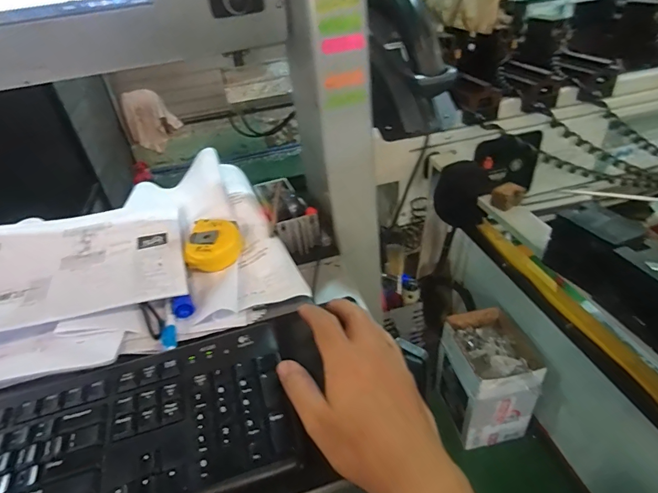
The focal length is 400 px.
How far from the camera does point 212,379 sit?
13.52 inches

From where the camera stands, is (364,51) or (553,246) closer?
(364,51)

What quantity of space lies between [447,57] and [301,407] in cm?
183.7

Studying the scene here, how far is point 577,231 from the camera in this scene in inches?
33.79

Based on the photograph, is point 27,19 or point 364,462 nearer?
point 364,462

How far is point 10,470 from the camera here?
0.297 metres

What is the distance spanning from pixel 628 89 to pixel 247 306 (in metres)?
2.235

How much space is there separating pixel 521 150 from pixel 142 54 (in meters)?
1.816

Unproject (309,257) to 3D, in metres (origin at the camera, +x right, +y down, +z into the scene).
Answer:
(-0.026, 0.015, 0.501)

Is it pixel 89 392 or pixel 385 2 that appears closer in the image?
pixel 89 392

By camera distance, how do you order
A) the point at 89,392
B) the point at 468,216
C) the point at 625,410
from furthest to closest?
the point at 468,216
the point at 625,410
the point at 89,392

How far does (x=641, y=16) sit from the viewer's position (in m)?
2.155

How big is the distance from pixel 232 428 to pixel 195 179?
0.410 meters

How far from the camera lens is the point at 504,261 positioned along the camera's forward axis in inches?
44.74

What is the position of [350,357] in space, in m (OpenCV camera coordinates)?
(0.016, 0.085, 0.299)

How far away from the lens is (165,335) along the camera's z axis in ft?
1.315

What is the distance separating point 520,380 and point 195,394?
3.506 feet

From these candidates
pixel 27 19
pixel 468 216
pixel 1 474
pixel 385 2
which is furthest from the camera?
pixel 468 216

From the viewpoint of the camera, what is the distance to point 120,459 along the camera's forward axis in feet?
0.971

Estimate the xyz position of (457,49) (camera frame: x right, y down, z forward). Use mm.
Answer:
(542, -831, 1744)

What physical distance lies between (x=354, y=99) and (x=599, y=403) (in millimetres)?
1153

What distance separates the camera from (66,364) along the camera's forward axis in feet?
1.207

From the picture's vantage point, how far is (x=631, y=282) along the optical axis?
28.72 inches
